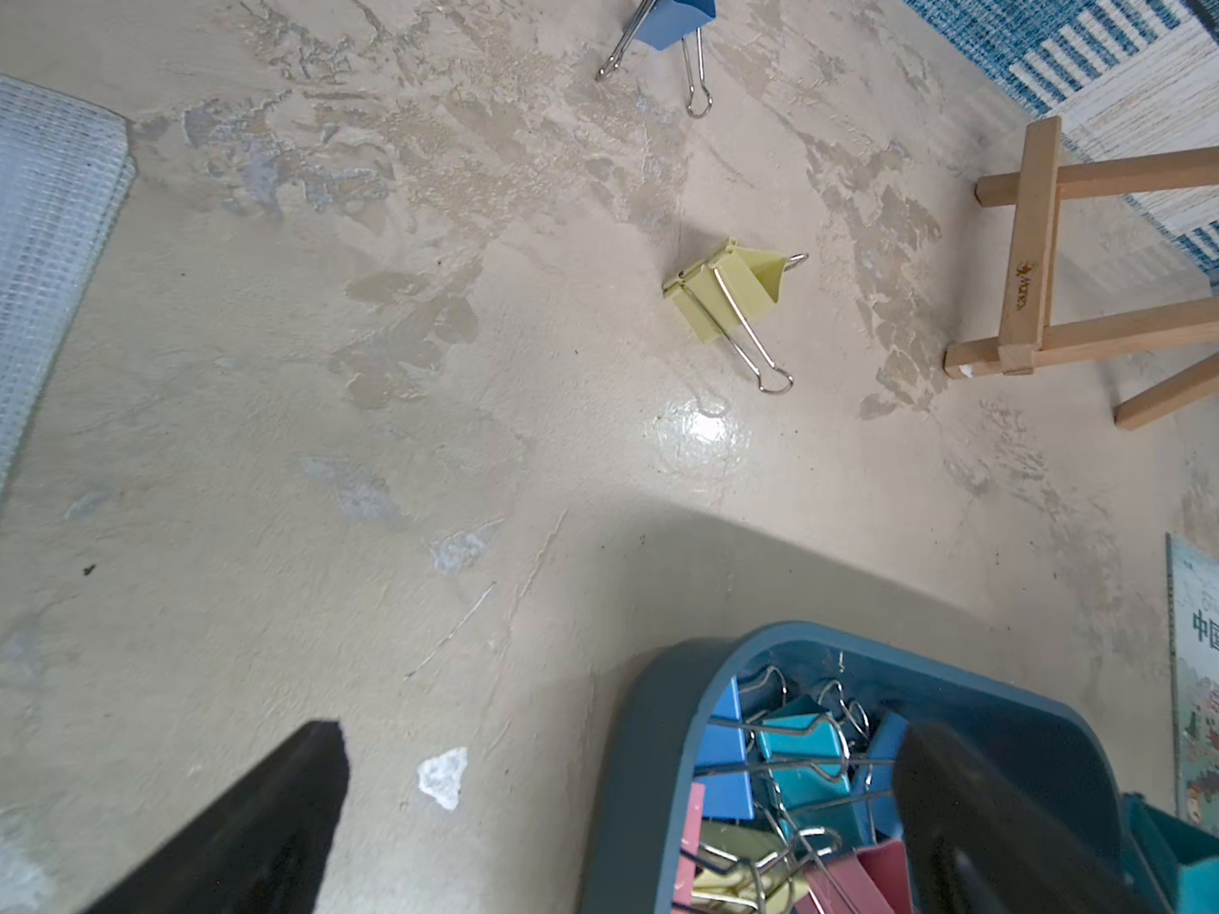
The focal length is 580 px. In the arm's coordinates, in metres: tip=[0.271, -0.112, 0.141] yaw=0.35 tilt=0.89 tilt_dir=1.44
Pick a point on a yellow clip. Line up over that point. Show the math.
Yellow clip: pixel (727, 301)
Where the gripper would land: (450, 674)
Gap right in the image ≈ 0.106 m
Gap up in the image ≈ 0.145 m
Image right, in the arm's axes = (cos(yaw), sin(yaw)) = (cos(0.35), sin(0.35)) = (0.939, 0.343)
Image up, in the arm's axes = (-sin(yaw), cos(yaw)) = (-0.343, 0.939)
Move = gap right × image right + gap up × image up = 0.106 × (0.939, 0.343) + 0.145 × (-0.343, 0.939) = (0.050, 0.173) m
Target = tip + move = (0.271, -0.112) + (0.050, 0.173) = (0.321, 0.061) m
Distance to move = √(0.050² + 0.173²) = 0.180 m
Lined up already (within 0.02 m)? 0.180 ≥ 0.02, so no
